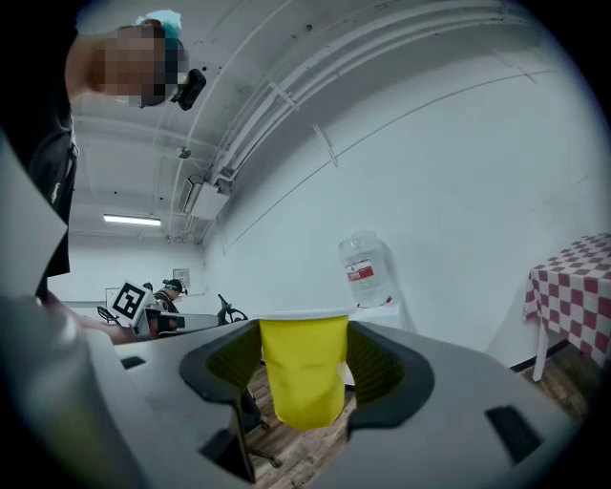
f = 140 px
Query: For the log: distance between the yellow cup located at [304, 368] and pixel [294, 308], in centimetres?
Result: Close to 143.9 centimetres.
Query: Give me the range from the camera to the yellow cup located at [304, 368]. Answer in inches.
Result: Roughly 3.3 inches.
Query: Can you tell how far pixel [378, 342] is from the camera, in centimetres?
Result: Around 6.6 centimetres.
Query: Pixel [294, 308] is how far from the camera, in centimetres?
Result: 141.1 centimetres from the camera.
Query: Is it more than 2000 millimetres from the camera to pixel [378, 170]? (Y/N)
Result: N
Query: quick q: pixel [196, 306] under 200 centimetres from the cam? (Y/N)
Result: N
